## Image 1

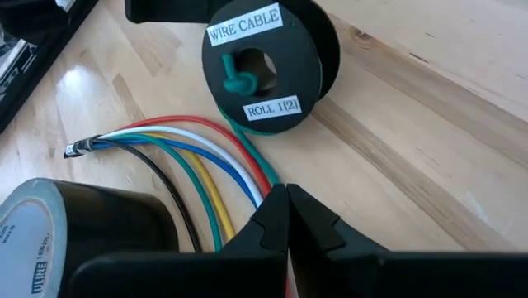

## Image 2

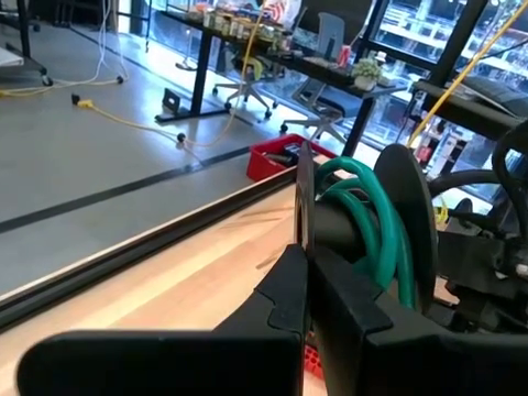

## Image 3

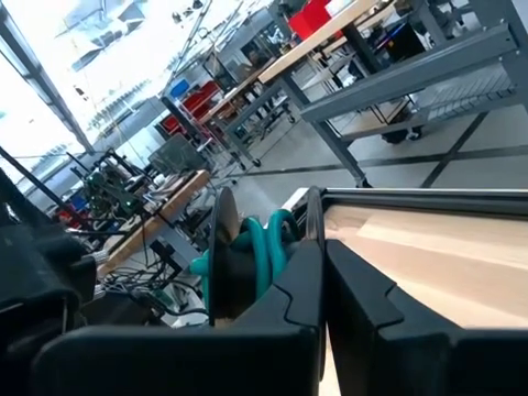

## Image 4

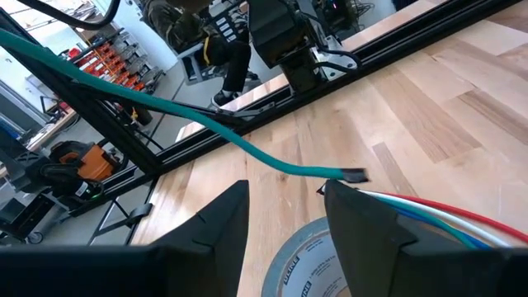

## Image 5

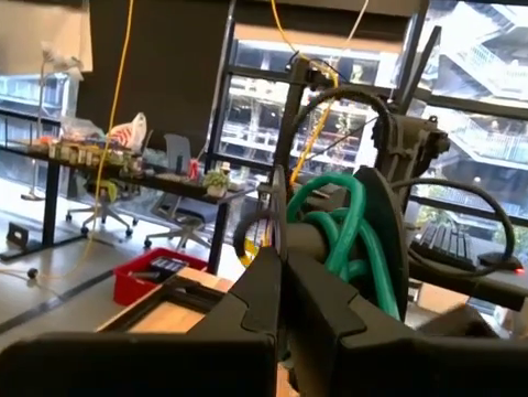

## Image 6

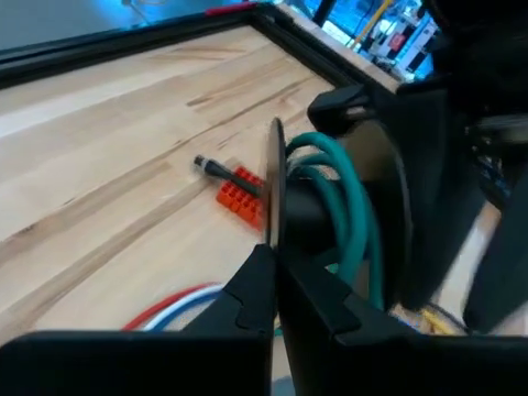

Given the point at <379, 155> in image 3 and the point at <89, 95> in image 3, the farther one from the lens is the point at <89, 95> in image 3.
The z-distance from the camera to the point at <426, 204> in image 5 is 323 centimeters.
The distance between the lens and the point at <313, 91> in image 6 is 56 centimeters.
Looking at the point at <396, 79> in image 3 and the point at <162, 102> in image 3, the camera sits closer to the point at <396, 79> in image 3.
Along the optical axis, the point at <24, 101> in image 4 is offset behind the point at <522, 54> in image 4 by 292 centimeters.
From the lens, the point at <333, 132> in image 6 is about 20 centimeters away.
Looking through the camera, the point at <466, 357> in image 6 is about 4 centimeters away.
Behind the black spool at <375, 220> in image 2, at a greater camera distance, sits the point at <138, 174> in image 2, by 207 centimeters.
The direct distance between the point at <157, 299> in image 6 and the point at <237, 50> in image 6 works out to 42 centimeters.
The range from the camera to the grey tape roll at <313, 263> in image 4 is 19 centimeters.
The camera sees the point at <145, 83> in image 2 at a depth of 359 centimeters.
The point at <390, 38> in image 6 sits 318 centimeters from the camera.
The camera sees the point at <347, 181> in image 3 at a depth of 258 centimeters.
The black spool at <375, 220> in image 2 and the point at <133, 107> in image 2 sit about 323 centimeters from each other.
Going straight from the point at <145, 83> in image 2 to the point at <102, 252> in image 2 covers 353 centimeters.
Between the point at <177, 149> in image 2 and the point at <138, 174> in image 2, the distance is 48 centimeters.
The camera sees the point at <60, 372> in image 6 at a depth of 3 centimeters.
